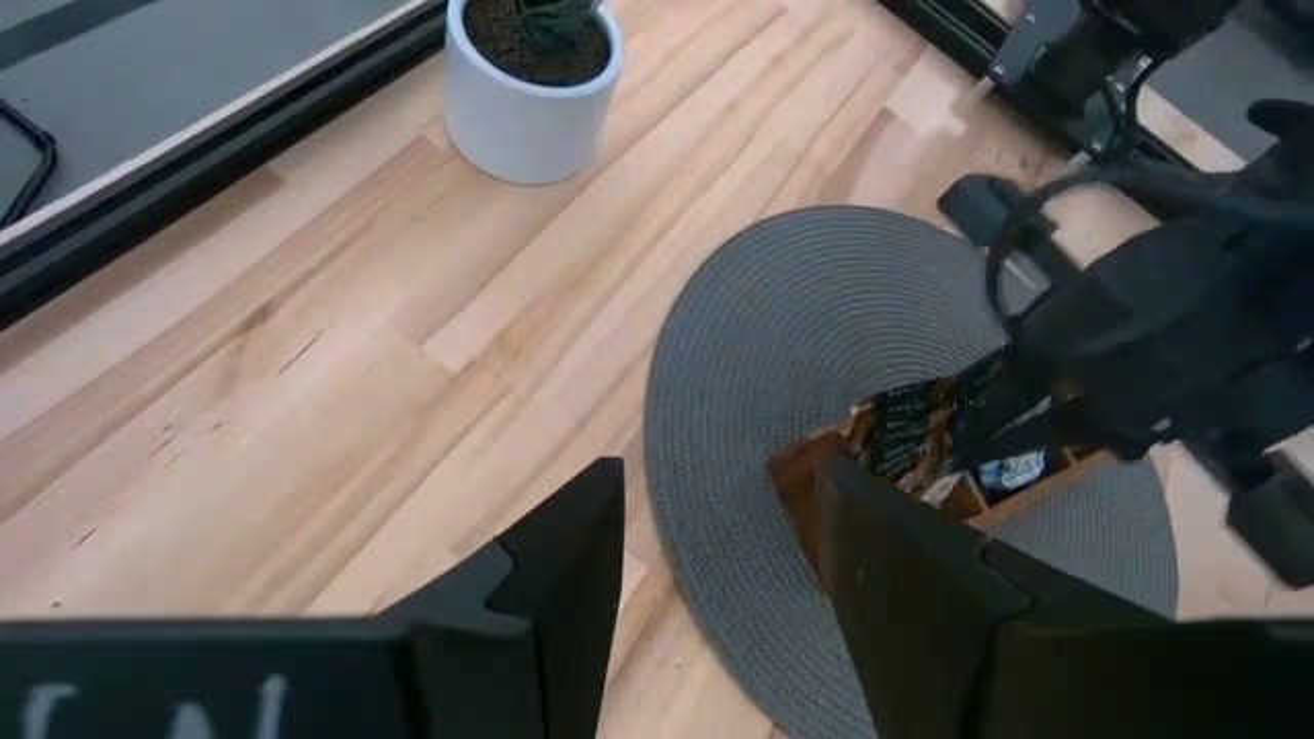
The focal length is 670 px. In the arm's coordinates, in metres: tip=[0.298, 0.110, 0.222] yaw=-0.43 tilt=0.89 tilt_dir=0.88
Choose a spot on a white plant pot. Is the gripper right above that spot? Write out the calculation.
White plant pot: at (522, 126)
Spot straight below the gripper: (536, 646)
Gap right in the picture ≈ -0.038 m
Gap up in the picture ≈ 0.253 m
Picture right, in the arm's axes = (cos(yaw), sin(yaw)) = (cos(-0.43), sin(-0.43)) = (0.909, -0.417)
Picture up, in the arm's axes = (-sin(yaw), cos(yaw)) = (0.417, 0.909)
Move = gap right · picture right + gap up · picture up = -0.038 · (0.909, -0.417) + 0.253 · (0.417, 0.909) = (0.071, 0.246) m
New position = tip + move = (0.298, 0.110) + (0.071, 0.246) = (0.369, 0.356) m
Distance to move = √(0.071² + 0.246²) = 0.256 m
Lined up (within 0.02 m)? 0.256 ≥ 0.02, so no
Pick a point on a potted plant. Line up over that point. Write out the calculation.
Potted plant: at (536, 50)
Spot straight below the gripper: (536, 646)
Gap right in the picture ≈ -0.036 m
Gap up in the picture ≈ 0.284 m
Picture right, in the arm's axes = (cos(yaw), sin(yaw)) = (cos(-0.43), sin(-0.43)) = (0.909, -0.417)
Picture up, in the arm's axes = (-sin(yaw), cos(yaw)) = (0.417, 0.909)
Move = gap right · picture right + gap up · picture up = -0.036 · (0.909, -0.417) + 0.284 · (0.417, 0.909) = (0.086, 0.273) m
New position = tip + move = (0.298, 0.110) + (0.086, 0.273) = (0.384, 0.383) m
Distance to move = √(0.086² + 0.273²) = 0.286 m
Lined up to begin with (within 0.02 m)? 0.286 ≥ 0.02, so no
